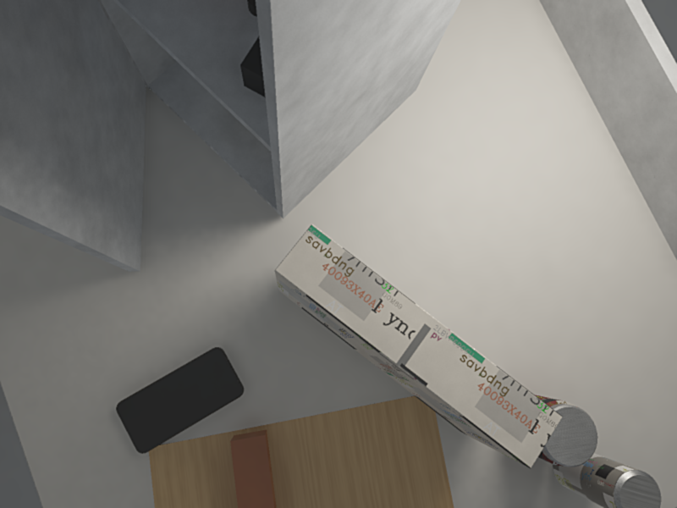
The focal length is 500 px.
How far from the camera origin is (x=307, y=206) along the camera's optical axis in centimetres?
68.6

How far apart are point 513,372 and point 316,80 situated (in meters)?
0.48

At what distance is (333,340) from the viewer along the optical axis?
659 millimetres

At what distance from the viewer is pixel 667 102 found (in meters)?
0.64

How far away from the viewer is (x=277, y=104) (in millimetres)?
354

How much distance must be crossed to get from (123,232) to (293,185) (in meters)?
0.20

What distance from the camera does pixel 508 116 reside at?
0.74m

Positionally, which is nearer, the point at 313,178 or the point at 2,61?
the point at 2,61

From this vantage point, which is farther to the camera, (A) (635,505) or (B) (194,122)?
(B) (194,122)

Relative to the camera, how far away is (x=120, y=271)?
64.8 cm

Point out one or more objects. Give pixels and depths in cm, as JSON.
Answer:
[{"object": "box", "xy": [415, 348], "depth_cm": 47.1}, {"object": "phone", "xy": [179, 400], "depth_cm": 61.9}, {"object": "can", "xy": [610, 483], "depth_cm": 53.9}]

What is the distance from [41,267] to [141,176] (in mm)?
169

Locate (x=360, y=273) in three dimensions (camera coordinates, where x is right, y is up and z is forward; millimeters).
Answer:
(21, -19, 478)

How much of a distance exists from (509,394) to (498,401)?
13 millimetres

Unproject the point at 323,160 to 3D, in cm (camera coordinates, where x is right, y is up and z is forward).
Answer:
(-1.8, 11.2, 60.5)

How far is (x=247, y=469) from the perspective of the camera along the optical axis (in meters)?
0.58

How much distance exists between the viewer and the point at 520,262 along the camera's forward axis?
70.1 cm
